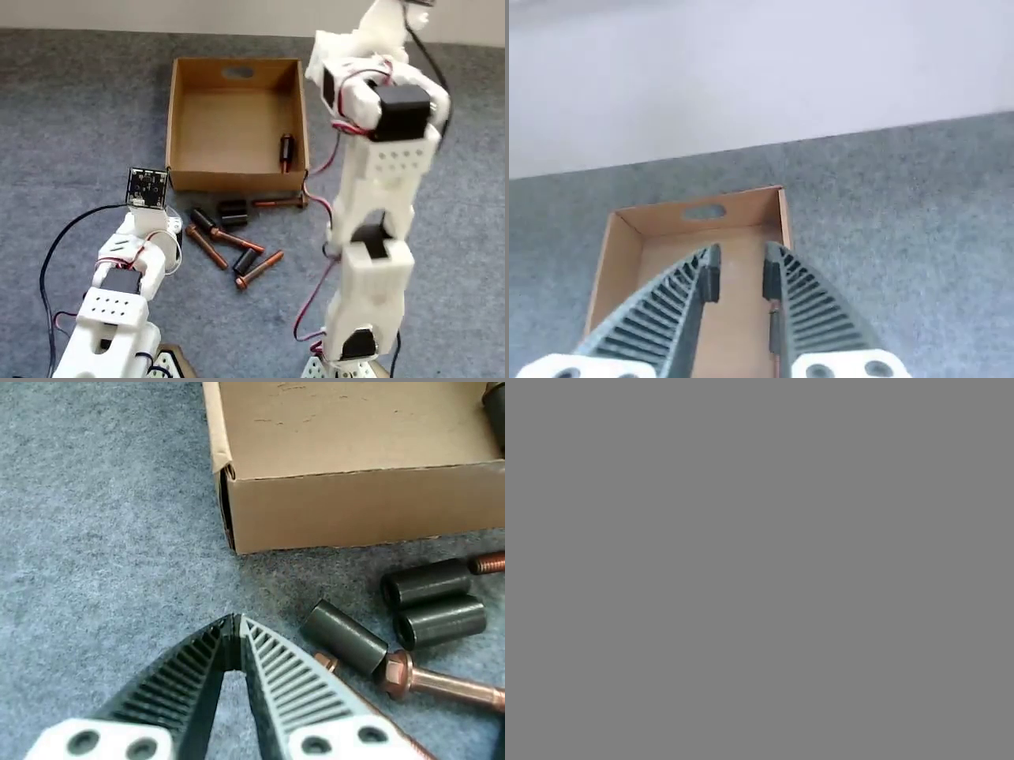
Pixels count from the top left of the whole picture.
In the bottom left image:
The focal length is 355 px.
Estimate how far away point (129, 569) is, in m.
0.176
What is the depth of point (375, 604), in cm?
16.7
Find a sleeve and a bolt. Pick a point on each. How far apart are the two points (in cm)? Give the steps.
Sleeve: at (346, 635), depth ~ 14.7 cm
Bolt: at (442, 681), depth ~ 14.3 cm
Offset in the image plane ~ 4.1 cm
Depth offset = 14.7 - 14.3 = 0.4 cm
Distance = sqrt(offset in the image plane**2 + depth offset**2) = sqrt(4.1**2 + 0.4**2) = 4.1 cm
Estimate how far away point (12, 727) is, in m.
0.149
